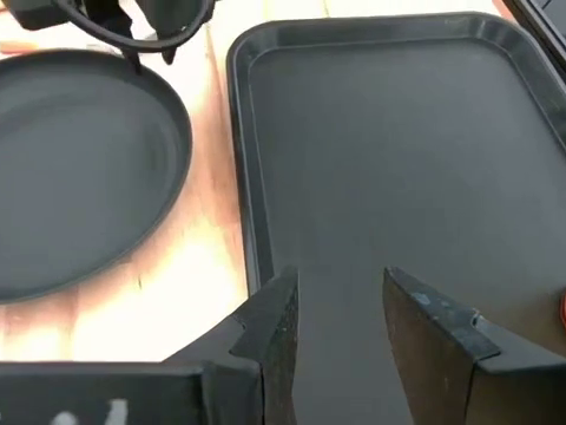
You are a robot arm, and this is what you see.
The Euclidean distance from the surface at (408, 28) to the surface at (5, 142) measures 17.2 in.
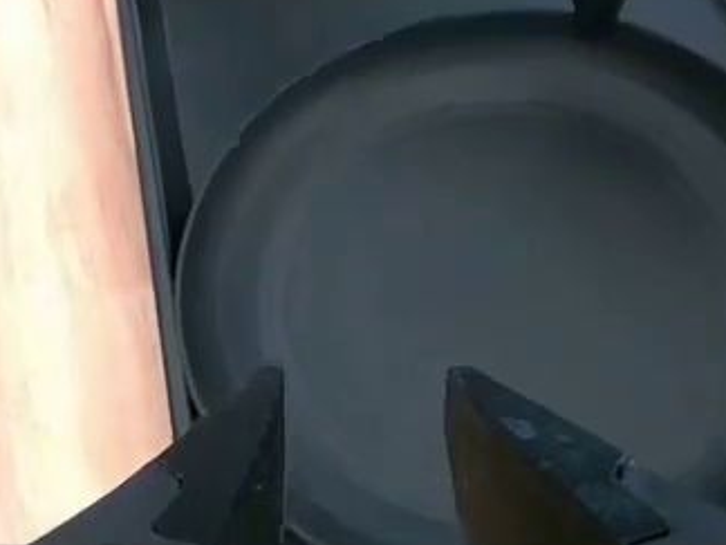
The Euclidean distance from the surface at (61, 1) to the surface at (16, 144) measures 3.8 in.
